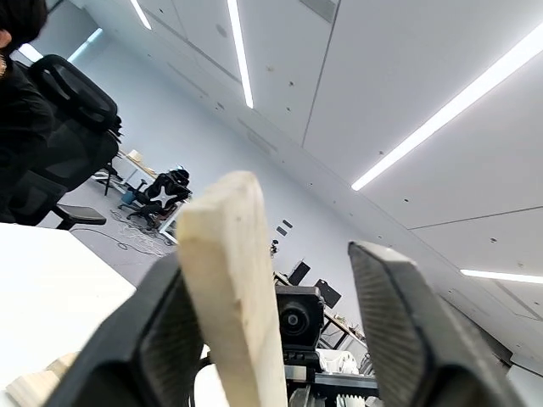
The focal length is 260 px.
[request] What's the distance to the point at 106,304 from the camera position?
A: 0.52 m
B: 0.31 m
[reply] A
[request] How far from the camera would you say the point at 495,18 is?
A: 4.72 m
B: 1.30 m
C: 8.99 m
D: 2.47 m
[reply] B
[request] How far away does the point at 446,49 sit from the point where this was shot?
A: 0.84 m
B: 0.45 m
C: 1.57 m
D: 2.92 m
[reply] C
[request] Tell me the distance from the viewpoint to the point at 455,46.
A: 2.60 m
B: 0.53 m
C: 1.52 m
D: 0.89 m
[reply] C
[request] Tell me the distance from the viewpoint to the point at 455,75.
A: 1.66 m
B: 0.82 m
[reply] A
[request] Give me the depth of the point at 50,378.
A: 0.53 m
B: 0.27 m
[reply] B
